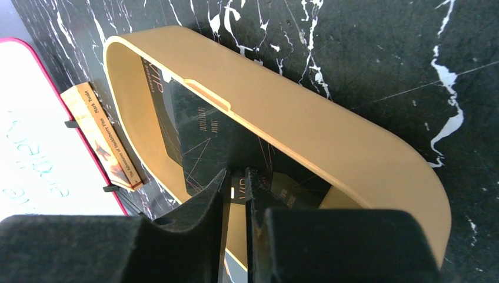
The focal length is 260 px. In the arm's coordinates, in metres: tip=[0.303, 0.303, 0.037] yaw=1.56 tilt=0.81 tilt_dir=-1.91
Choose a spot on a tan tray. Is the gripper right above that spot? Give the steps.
Tan tray: at (382, 177)
Where the gripper would land: (236, 174)
Offset right in the image ≈ 0.072 m
Offset up in the image ≈ 0.052 m
Image right, in the arm's axes = (cos(yaw), sin(yaw)) = (cos(1.56), sin(1.56)) = (0.011, 1.000)
Image up, in the arm's axes = (-sin(yaw), cos(yaw)) = (-1.000, 0.011)
Move = offset right · image right + offset up · image up = 0.072 · (0.011, 1.000) + 0.052 · (-1.000, 0.011) = (-0.051, 0.073) m
New position = tip + move = (0.303, 0.303) + (-0.051, 0.073) = (0.252, 0.376) m
Distance to move = √((-0.051)² + 0.073²) = 0.089 m
Lined up (within 0.02 m)? 0.089 ≥ 0.02, so no
